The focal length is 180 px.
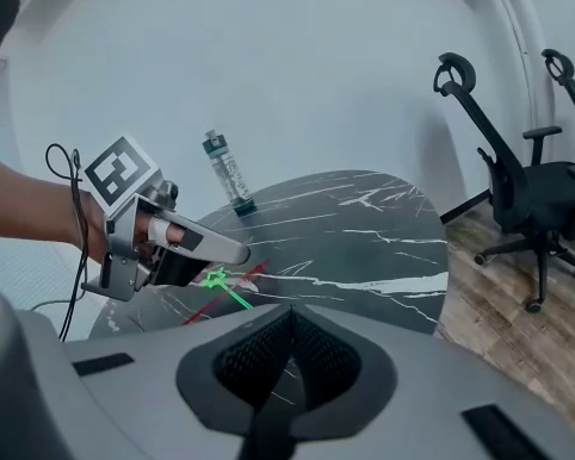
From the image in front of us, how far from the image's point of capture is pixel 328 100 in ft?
2.361

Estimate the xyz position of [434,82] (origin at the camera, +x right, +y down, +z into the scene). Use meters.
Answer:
(0.616, -0.608, 0.472)

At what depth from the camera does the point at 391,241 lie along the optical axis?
0.642ft

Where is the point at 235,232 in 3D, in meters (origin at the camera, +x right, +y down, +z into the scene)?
(-0.123, 0.008, 0.421)

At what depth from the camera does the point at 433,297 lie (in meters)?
0.119

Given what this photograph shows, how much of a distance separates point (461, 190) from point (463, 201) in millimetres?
114

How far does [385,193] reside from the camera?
0.986 ft

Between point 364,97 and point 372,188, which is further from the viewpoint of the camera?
point 364,97

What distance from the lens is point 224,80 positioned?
0.646 metres

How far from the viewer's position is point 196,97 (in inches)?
26.10

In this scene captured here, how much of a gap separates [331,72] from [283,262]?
0.918m

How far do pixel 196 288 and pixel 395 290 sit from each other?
0.275 m

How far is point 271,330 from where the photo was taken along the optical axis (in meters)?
0.090

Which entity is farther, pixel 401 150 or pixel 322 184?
pixel 401 150

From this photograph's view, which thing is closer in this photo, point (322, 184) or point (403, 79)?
point (322, 184)

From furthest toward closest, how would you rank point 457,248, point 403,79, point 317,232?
point 457,248, point 403,79, point 317,232

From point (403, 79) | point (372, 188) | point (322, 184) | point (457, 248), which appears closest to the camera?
point (372, 188)

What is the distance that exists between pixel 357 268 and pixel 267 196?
490mm

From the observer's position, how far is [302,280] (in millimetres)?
203

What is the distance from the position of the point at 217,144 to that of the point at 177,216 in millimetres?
391

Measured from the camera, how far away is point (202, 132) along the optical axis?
73.7cm

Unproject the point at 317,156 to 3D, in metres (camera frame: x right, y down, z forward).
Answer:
(0.149, -0.362, 0.833)

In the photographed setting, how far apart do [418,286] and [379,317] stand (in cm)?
4.5
